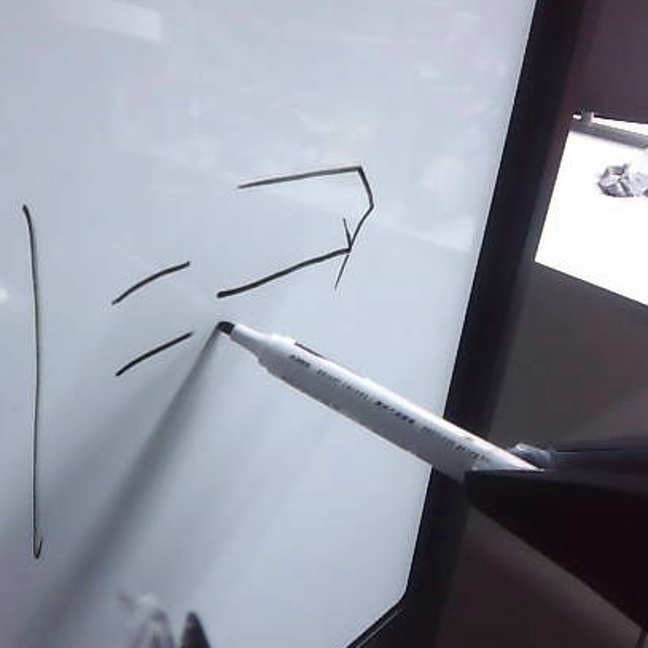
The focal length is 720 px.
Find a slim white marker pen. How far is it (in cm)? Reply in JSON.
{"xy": [424, 433], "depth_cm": 23.1}
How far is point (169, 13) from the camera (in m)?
0.205
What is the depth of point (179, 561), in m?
0.319
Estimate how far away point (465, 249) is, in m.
0.387
